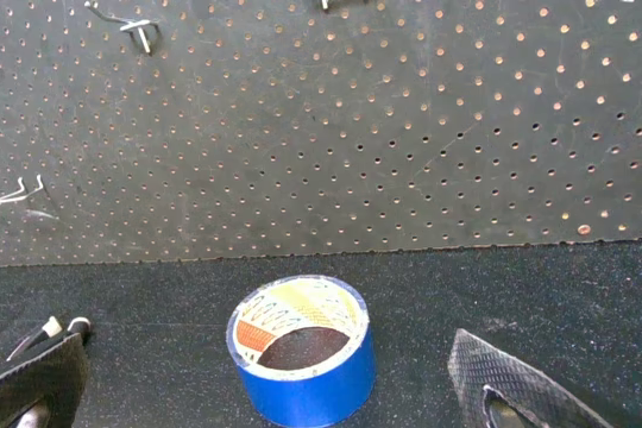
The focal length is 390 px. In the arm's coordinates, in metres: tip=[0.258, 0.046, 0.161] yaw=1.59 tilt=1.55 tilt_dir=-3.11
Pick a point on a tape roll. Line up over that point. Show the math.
Tape roll: pixel (300, 350)
Where the gripper would land: below the image
Error right in the image: about -0.013 m
Error up in the image: about 0.131 m
Image right, in the arm's axes = (cos(yaw), sin(yaw)) = (cos(1.59), sin(1.59)) = (-0.019, 1.000)
Image up, in the arm's axes = (-sin(yaw), cos(yaw)) = (-1.000, -0.019)
Move = error right * image right + error up * image up = -0.013 * (-0.019, 1.000) + 0.131 * (-1.000, -0.019) = (-0.131, -0.015) m
Goal = tip + move = (0.258, 0.046) + (-0.131, -0.015) = (0.127, 0.031) m
Length of the move = sqrt((-0.131)^2 + (-0.015)^2) = 0.132 m
Already lined up (within 0.02 m)? 0.132 >= 0.02, so no
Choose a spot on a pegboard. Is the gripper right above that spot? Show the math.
Pegboard: pixel (367, 142)
Where the gripper would land: below the image
Error right in the image: about 0.069 m
Error up in the image: about 0.244 m
Image right, in the arm's axes = (cos(yaw), sin(yaw)) = (cos(1.59), sin(1.59)) = (-0.019, 1.000)
Image up, in the arm's axes = (-sin(yaw), cos(yaw)) = (-1.000, -0.019)
Move = error right * image right + error up * image up = 0.069 * (-0.019, 1.000) + 0.244 * (-1.000, -0.019) = (-0.245, 0.064) m
Goal = tip + move = (0.258, 0.046) + (-0.245, 0.064) = (0.013, 0.110) m
Length of the move = sqrt((-0.245)^2 + 0.064^2) = 0.253 m
Lined up (within 0.02 m)? 0.253 >= 0.02, so no
